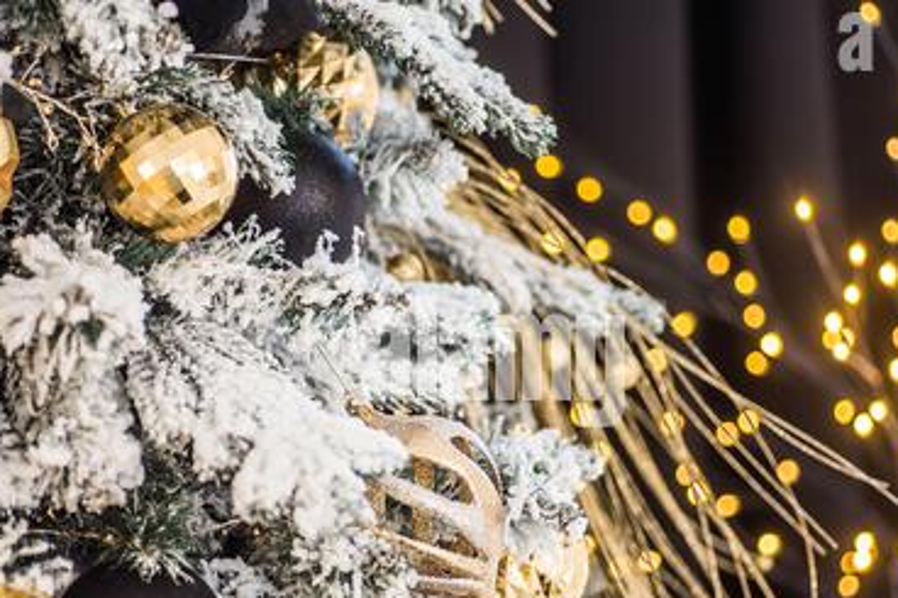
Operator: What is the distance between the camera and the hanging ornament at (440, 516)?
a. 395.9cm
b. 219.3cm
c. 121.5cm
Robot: c.
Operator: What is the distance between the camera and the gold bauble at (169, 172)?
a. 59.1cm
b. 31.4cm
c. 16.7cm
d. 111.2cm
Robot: d.
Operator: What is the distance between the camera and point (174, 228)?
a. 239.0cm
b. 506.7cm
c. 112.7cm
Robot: c.
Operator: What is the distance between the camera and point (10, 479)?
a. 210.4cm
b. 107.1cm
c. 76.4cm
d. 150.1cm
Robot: b.
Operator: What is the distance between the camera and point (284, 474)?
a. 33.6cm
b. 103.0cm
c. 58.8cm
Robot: b.
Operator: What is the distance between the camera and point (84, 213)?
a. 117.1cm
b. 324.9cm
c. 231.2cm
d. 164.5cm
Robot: a.
